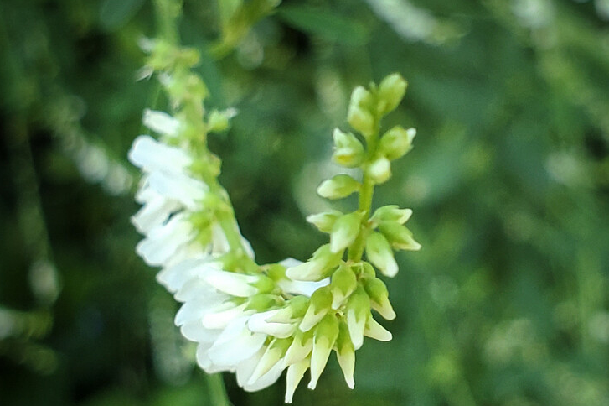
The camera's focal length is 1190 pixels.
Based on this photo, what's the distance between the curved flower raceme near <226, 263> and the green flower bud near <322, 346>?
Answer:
About 1.1 cm
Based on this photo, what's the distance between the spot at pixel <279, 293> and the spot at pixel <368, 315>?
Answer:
About 0.9 cm
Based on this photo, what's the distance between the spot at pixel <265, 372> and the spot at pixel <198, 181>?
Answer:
About 1.5 cm
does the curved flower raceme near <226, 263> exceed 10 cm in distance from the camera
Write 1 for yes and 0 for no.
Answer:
0
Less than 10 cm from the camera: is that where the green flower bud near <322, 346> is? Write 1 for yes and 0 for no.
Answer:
1
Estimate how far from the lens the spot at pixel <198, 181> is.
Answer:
About 8.1 cm
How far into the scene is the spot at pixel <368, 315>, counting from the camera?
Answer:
About 7.1 cm
